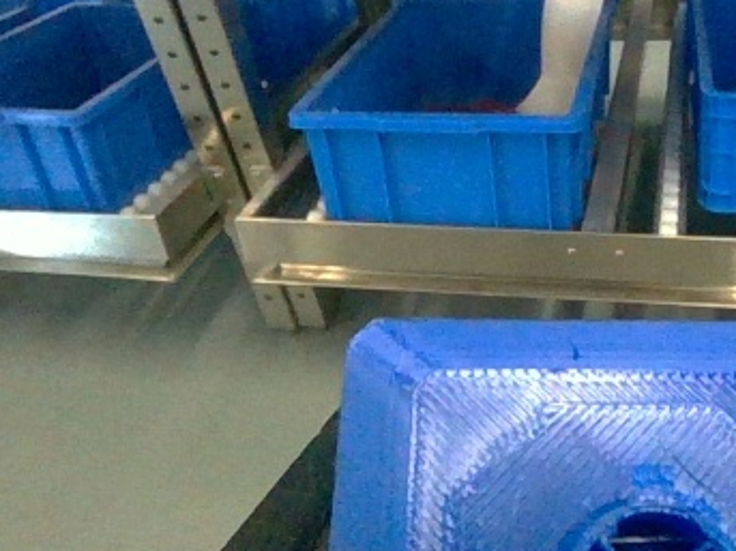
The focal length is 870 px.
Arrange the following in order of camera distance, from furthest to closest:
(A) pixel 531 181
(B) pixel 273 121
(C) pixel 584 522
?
(B) pixel 273 121, (A) pixel 531 181, (C) pixel 584 522

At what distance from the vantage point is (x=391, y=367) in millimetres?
70

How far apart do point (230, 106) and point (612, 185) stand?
53.6cm

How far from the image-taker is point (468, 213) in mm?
1075

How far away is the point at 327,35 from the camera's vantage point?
71.13 inches

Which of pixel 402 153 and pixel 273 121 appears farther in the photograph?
pixel 273 121

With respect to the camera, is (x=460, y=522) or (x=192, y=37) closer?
(x=460, y=522)

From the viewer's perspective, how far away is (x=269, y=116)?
1276 millimetres

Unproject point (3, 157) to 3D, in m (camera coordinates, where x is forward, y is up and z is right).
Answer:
(1.306, 0.169, -0.505)

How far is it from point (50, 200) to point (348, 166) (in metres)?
0.487

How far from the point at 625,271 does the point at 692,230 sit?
147mm

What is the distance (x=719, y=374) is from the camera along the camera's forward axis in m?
0.064

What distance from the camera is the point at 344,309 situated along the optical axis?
1.575 metres

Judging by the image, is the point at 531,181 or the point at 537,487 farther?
the point at 531,181

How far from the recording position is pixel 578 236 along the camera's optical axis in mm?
1022

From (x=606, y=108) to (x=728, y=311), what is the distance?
0.378 metres

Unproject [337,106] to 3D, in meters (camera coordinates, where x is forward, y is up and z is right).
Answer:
(1.168, 0.227, -0.039)

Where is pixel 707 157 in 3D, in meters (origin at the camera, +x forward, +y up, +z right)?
(1.022, 0.146, 0.419)

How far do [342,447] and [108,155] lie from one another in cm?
126.6

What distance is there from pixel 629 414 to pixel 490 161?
0.970 metres

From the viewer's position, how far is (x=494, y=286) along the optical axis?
1.098 m

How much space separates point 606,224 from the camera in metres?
1.033

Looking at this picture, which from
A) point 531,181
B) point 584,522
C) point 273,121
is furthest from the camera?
point 273,121
